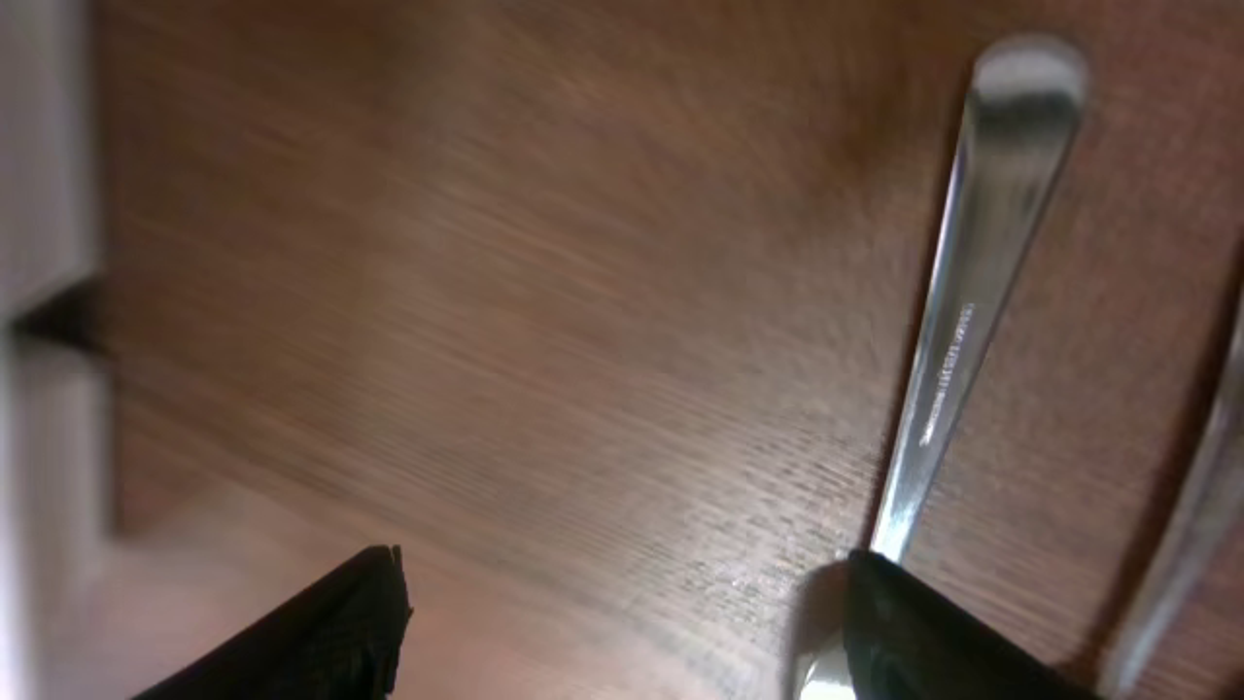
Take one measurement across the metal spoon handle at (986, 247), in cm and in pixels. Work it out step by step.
Real span ≈ 10.8 cm
Endpoints: (907, 544), (1042, 38)
Span in pixels = √((1042 − 907)² + (544 − 38)²) = 524 px
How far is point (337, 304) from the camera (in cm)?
15.6
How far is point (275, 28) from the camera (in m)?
0.134
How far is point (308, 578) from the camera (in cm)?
19.3
